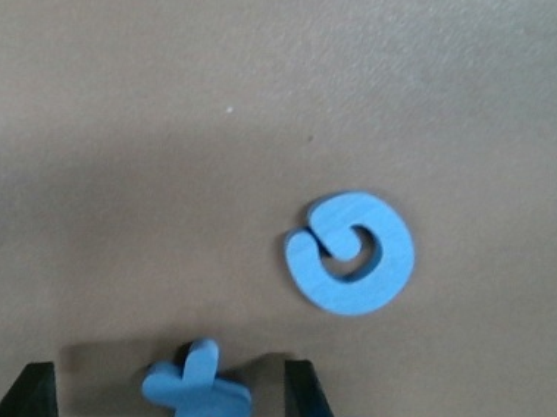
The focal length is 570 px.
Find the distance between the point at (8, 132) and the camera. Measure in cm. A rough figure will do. Approximately 15 cm
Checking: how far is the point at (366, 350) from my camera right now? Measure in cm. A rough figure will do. Approximately 16 cm
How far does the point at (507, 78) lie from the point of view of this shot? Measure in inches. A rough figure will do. Approximately 6 in
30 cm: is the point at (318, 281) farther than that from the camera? No
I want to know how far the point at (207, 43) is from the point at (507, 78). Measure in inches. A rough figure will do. Approximately 3 in
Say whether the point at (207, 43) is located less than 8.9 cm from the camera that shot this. No
